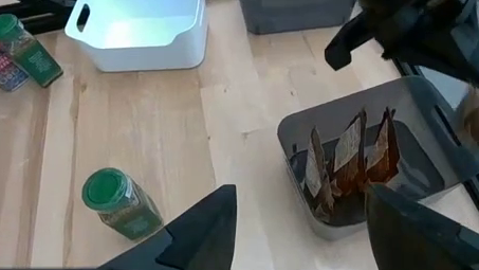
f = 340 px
Scanning the image from right to left, would you reach the brown packet at pixel (348, 173) after or before the gripper?
Before.

One statement says the green jar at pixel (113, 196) is right of the image centre; another says it is left. Which should be rejected, the second or the first?
The first.

Is the green jar in the direction the gripper goes when it moves left in the camera image?
Yes.

If arms enter from the left and right edges of the photo and the nearer arm always does the grasp, should the right arm take the brown packet at pixel (348, 173)?
Yes.

